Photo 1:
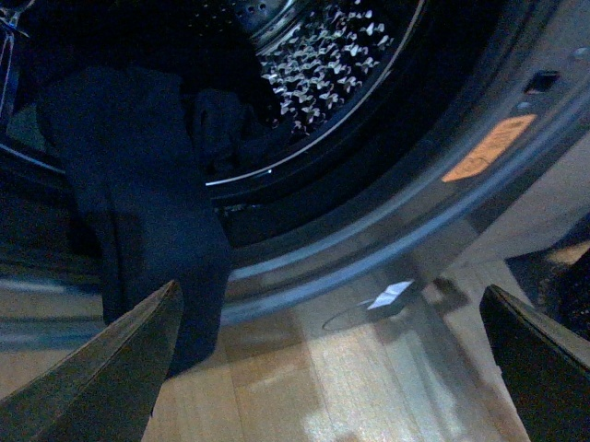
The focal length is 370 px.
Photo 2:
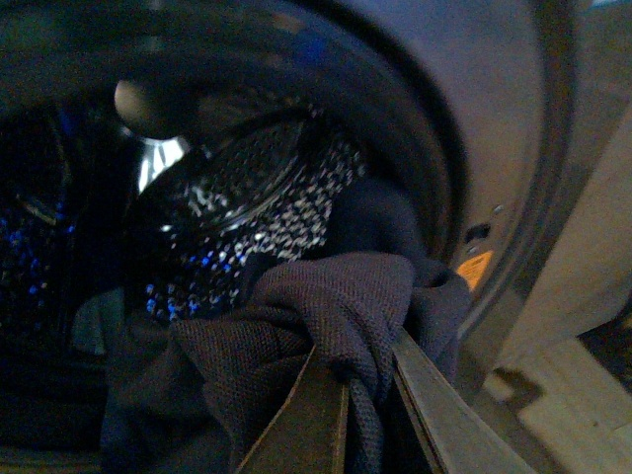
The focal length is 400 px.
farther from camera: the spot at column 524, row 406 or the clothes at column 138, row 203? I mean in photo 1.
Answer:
the clothes at column 138, row 203
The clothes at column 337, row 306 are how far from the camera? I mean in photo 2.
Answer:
8 cm
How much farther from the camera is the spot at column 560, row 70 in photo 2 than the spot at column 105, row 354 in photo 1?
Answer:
14 cm
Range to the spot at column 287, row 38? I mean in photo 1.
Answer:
60 cm
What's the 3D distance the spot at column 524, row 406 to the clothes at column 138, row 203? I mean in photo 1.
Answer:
25 cm
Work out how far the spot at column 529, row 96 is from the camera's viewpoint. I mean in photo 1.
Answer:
22 cm
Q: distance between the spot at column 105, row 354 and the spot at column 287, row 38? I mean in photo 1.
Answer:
62 cm
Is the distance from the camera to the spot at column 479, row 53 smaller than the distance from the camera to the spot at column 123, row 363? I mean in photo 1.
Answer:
no
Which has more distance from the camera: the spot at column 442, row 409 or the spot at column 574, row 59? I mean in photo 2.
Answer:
the spot at column 574, row 59
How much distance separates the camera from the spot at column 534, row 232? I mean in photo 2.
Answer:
30 cm
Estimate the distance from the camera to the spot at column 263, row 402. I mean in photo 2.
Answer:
8 cm
